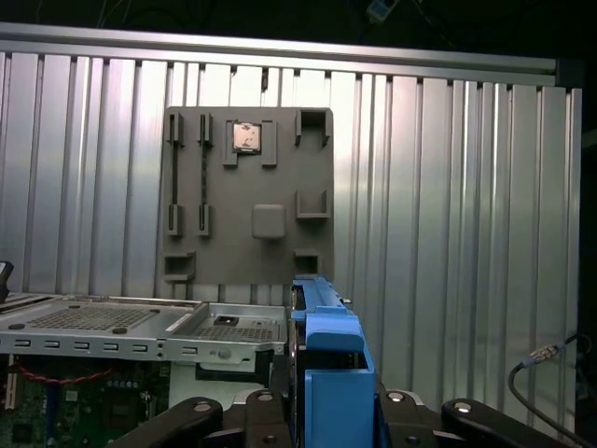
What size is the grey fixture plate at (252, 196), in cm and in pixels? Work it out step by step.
Real size ≈ 21.3 cm
Edges: (245, 107), (245, 283)
Size in the image = 283 − 107 = 176 px
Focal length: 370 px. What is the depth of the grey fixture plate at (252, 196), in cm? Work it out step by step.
Distance = focal length × real size / size in the image = 370 × 21.3 / 176 = 44.8 cm
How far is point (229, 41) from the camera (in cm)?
46.1
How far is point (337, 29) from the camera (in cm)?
127.3
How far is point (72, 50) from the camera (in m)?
0.451
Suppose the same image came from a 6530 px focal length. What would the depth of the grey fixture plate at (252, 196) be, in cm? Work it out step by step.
Distance = focal length × real size / size in the image = 6530 × 21.3 / 176 = 790.3 cm
